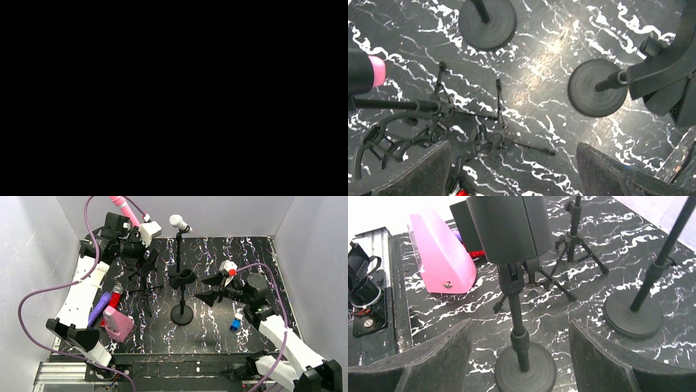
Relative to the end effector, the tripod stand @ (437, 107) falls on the left.
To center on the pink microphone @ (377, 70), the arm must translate left.
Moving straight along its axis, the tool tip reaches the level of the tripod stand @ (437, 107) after 0.176 m.
